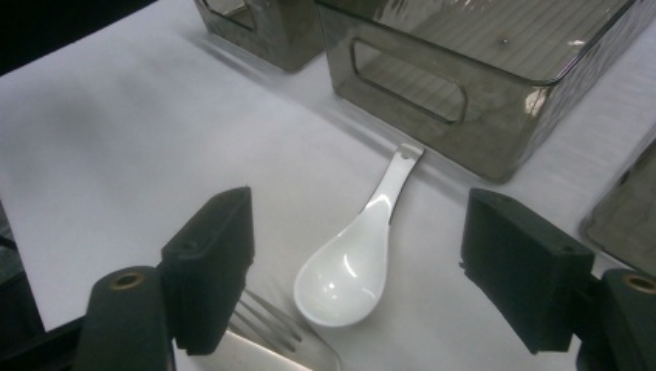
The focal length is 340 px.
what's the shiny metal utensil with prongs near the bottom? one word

fork

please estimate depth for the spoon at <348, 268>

0.180 metres

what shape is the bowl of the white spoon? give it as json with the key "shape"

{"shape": "oval"}

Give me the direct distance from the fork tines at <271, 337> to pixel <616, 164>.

0.223 metres

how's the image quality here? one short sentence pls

it's a bit soft and grainy, with fairly dim light.

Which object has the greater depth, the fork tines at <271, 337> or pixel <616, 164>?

pixel <616, 164>

